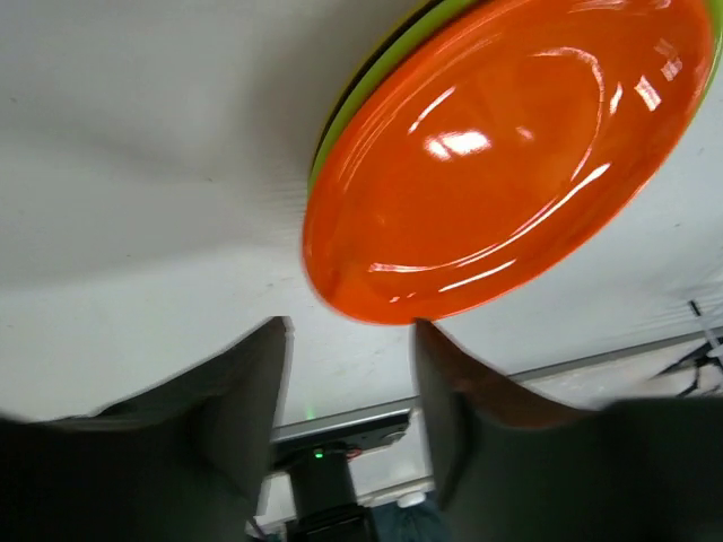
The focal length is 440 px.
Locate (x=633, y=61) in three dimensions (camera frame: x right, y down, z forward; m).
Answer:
(0.085, -0.069, 0.139)

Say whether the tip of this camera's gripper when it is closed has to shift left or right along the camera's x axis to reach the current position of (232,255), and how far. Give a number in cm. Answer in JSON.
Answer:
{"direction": "left", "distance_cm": 5.1}

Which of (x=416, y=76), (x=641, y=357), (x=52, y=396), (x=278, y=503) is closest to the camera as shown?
(x=416, y=76)

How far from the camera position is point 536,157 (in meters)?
0.167

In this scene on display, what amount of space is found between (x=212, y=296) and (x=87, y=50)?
11.9 cm

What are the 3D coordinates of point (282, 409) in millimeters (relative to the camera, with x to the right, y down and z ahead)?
(-66, 106, 354)

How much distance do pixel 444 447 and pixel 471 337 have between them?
259 millimetres

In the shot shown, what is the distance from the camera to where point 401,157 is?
148 mm

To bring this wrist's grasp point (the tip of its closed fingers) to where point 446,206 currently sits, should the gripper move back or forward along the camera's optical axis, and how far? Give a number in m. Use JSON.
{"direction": "forward", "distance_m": 0.024}

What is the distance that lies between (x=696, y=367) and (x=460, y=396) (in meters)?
0.768

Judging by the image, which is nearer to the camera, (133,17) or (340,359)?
(133,17)

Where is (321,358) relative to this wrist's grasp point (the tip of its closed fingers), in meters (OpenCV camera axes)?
(-0.023, 0.038, 0.147)

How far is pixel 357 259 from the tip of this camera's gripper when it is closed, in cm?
3.5

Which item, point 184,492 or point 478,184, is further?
point 478,184

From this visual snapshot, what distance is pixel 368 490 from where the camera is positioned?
78.5 cm

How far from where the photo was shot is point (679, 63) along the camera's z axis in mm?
137

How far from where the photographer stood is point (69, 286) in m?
0.178

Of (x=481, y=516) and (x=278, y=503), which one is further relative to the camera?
(x=278, y=503)

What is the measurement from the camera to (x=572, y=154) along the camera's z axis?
0.171 meters

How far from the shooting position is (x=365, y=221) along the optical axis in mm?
164

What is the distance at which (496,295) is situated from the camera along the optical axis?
21.4 centimetres

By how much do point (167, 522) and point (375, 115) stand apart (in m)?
0.096

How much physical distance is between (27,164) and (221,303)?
10.1 centimetres

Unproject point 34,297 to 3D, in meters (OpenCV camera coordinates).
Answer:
(-0.134, 0.008, 0.178)

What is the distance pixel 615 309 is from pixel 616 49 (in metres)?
0.296

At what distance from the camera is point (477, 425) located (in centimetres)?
6.2

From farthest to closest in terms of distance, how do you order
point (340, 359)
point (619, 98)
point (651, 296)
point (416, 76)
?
point (651, 296) → point (340, 359) → point (619, 98) → point (416, 76)
